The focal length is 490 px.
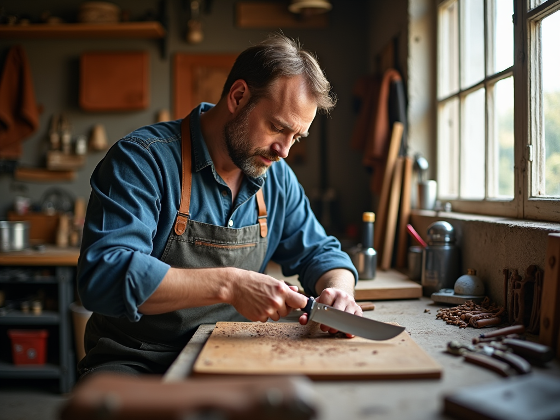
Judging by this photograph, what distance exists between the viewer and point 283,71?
1.66m

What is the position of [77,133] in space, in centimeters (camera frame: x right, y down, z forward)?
(-170, -64, 410)

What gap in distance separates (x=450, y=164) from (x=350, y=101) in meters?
1.59

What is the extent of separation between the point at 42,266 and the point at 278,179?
2.23m

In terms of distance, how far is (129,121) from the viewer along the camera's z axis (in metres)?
4.11

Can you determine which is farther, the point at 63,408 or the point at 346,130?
the point at 346,130

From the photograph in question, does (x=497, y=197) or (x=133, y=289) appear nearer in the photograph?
(x=133, y=289)

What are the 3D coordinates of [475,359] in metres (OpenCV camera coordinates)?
(0.45, 0.35, 1.14)

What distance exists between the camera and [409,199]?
8.90 ft

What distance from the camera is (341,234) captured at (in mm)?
3891

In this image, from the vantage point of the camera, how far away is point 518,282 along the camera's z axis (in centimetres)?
152

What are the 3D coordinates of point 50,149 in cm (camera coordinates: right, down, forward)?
(-193, -51, 410)

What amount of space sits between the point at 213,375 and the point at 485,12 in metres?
1.96

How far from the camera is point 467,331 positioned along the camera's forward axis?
4.76 ft

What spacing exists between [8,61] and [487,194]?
378 cm

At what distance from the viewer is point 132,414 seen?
2.41 ft

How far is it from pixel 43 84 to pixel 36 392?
244 centimetres

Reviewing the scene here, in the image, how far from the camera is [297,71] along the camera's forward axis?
167 centimetres

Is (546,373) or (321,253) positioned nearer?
(546,373)

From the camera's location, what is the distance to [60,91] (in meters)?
4.11

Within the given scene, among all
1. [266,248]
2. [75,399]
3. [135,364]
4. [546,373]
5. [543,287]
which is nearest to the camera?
[75,399]

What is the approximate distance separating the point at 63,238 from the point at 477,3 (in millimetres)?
3284

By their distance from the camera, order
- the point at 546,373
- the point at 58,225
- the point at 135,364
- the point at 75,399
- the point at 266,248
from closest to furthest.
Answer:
the point at 75,399 → the point at 546,373 → the point at 135,364 → the point at 266,248 → the point at 58,225
